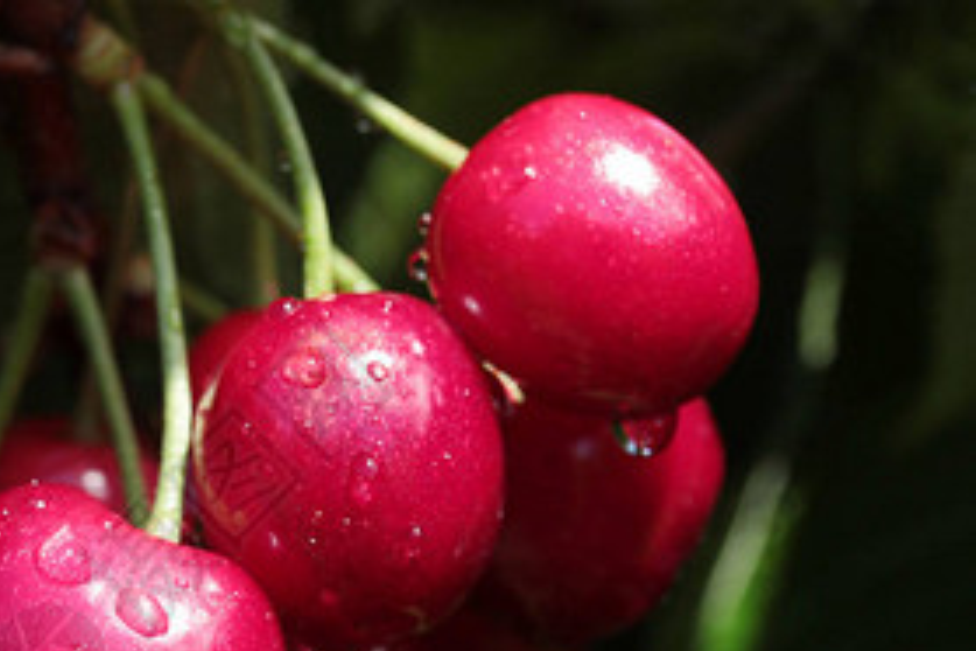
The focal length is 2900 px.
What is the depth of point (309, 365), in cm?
18.3
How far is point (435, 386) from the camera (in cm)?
18.4
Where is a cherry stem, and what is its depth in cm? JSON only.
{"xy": [166, 316], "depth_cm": 19.4}
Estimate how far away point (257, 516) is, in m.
0.184
